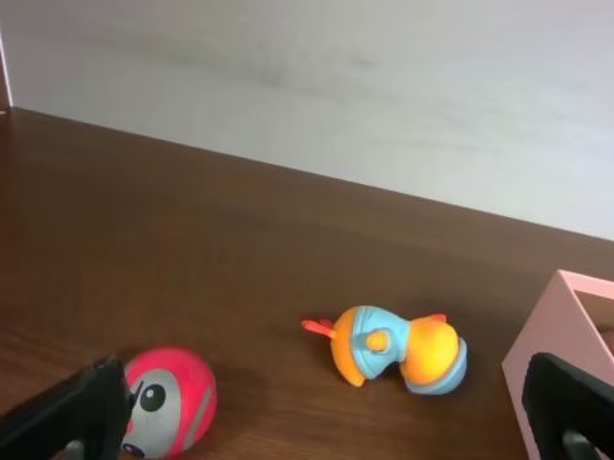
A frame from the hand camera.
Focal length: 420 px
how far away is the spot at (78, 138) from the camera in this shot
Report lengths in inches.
24.0
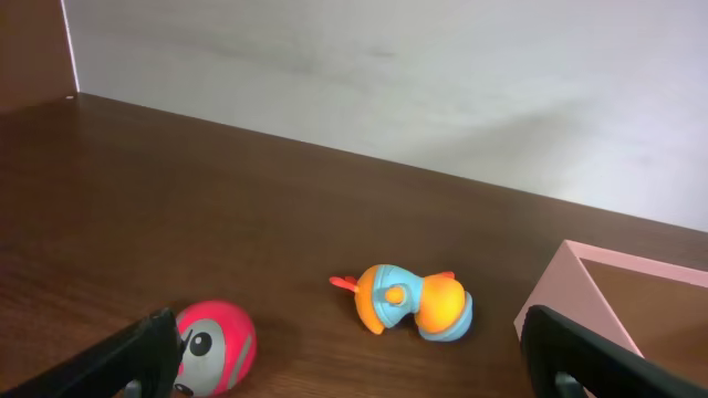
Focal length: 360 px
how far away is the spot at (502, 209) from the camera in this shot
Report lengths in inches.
21.5
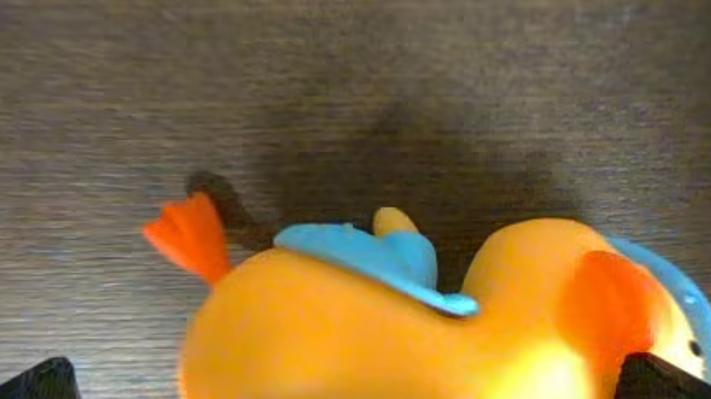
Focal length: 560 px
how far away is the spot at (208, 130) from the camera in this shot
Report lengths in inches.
5.4
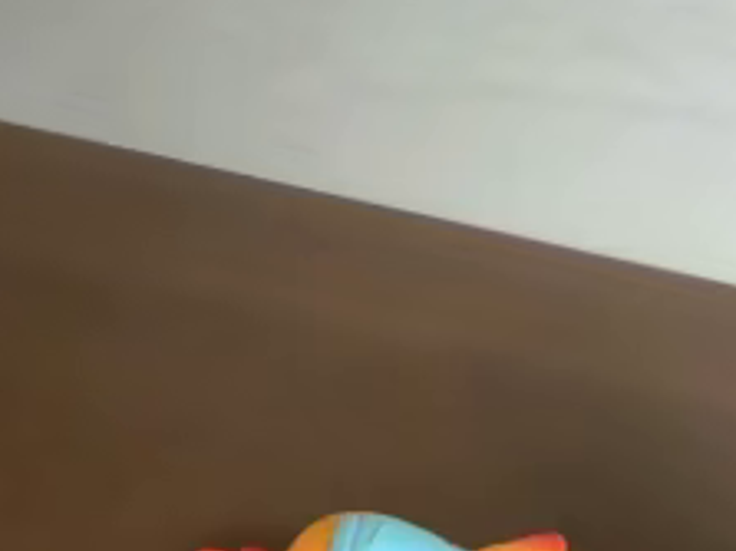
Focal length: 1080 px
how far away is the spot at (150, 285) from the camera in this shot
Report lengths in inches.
19.3
